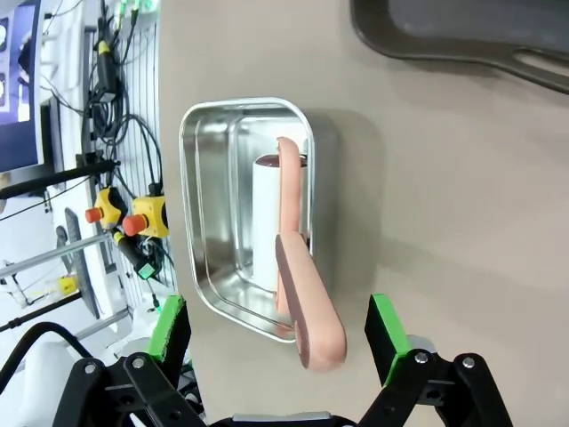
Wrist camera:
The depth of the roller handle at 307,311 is 13 centimetres.
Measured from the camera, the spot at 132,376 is 8 centimetres away.
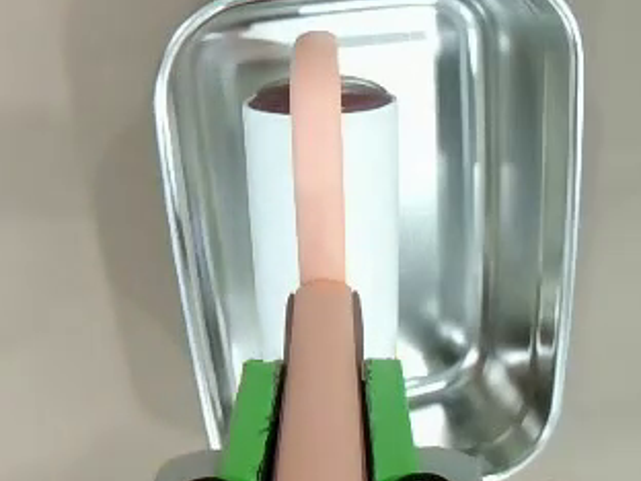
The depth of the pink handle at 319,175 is 17 centimetres.
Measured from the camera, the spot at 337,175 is 17 centimetres away.
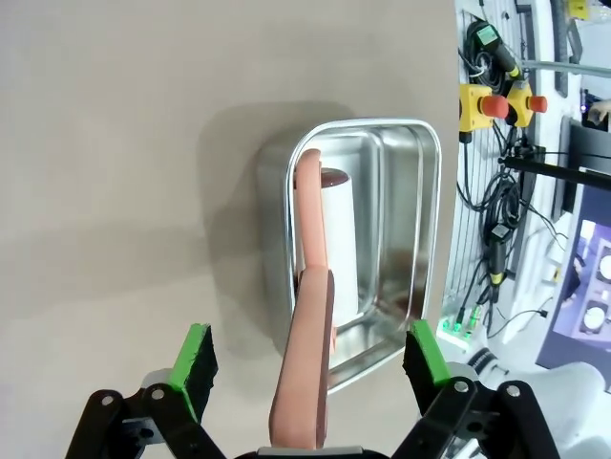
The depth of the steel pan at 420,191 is 25 centimetres.
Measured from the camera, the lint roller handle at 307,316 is 15 centimetres away.
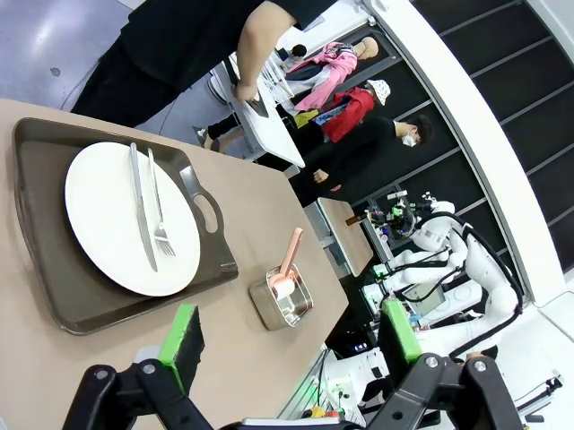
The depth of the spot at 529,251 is 320 centimetres.
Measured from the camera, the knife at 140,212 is 46 centimetres away.
